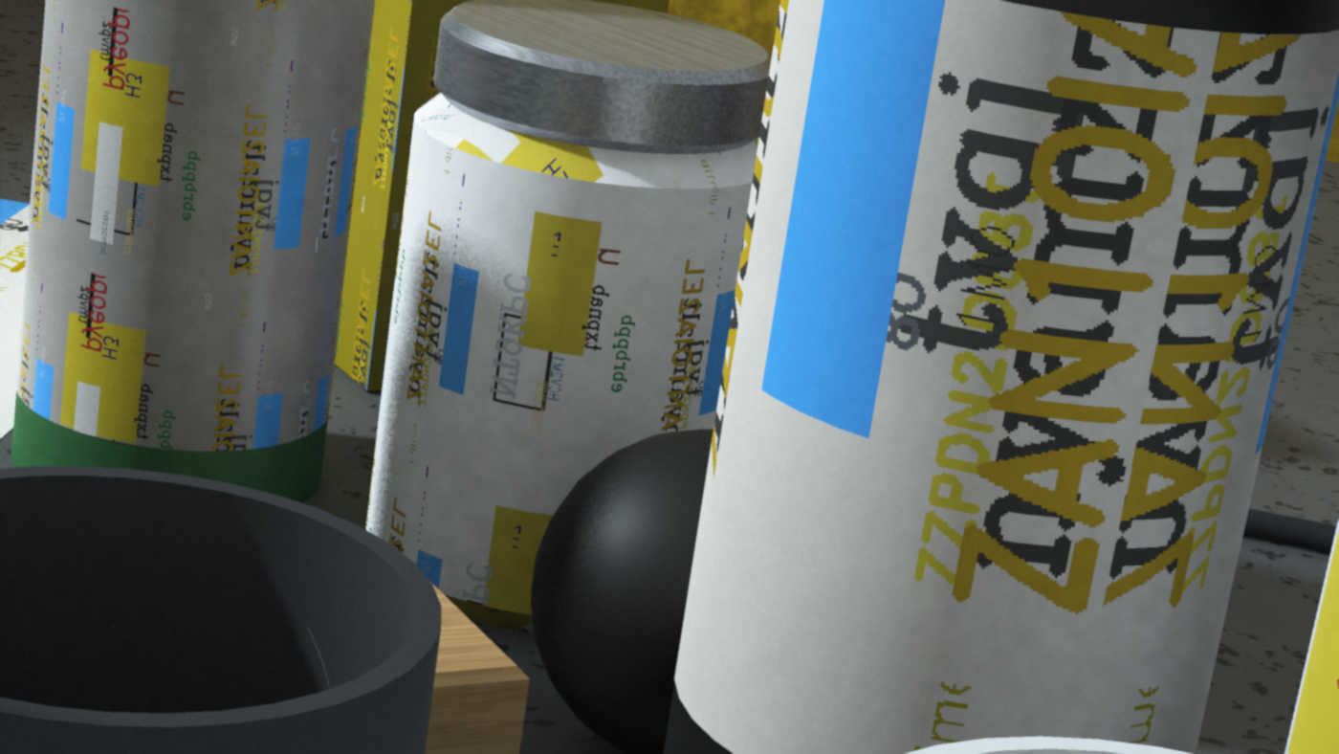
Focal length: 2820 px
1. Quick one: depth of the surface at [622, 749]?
I'd say 46.5 cm.
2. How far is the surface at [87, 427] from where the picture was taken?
About 54.2 cm from the camera.
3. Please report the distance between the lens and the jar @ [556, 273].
That's 49.3 cm.
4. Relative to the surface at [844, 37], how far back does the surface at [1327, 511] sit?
by 29.5 cm
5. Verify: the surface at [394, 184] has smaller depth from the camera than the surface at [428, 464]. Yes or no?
No
